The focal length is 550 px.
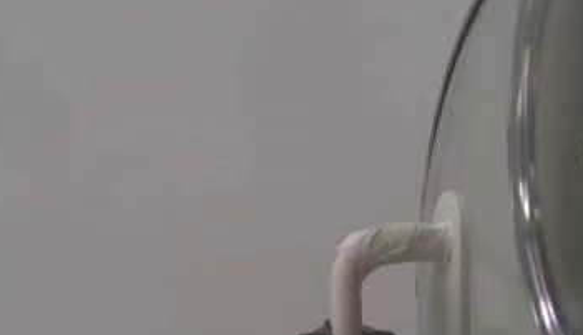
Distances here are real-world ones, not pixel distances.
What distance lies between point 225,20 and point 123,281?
293 mm

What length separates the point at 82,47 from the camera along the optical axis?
58.4 cm

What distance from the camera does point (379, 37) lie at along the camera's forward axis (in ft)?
1.971

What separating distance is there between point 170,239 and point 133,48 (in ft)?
0.664

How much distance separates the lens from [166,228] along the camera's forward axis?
56.1cm

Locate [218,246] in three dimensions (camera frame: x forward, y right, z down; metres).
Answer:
(0.556, -0.074, 0.081)

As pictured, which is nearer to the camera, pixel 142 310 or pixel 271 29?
pixel 142 310

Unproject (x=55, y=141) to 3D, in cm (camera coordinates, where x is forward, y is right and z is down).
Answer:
(56.8, -24.0, -2.5)

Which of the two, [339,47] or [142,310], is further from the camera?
[339,47]

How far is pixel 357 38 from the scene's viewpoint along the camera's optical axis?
60.1cm

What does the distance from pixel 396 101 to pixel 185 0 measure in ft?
0.812

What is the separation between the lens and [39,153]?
56.6 centimetres

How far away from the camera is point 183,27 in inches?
23.38

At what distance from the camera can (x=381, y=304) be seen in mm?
540

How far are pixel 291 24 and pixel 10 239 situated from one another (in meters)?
0.365

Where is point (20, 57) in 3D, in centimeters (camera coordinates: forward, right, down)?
(58.1, -27.8, -11.3)

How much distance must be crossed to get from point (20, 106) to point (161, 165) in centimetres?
15.5

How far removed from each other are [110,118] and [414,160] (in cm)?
31.8

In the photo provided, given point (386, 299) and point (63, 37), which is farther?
point (63, 37)

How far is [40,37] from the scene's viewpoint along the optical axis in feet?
1.920

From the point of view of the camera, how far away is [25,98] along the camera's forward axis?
0.574m
